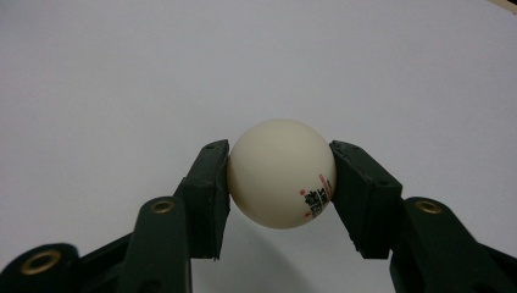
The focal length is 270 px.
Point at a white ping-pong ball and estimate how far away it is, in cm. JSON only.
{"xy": [281, 171], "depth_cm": 7.9}
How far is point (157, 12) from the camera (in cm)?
22.7
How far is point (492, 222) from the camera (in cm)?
16.4
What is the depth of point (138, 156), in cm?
15.9
